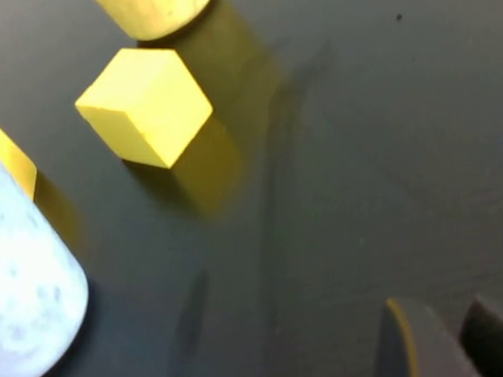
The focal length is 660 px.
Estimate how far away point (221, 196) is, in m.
0.220
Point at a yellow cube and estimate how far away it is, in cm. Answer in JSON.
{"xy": [145, 104], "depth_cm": 22.8}
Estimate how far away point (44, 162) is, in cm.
29.4
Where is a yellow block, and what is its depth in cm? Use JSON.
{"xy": [23, 170], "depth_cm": 28.3}
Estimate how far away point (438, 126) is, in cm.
19.3
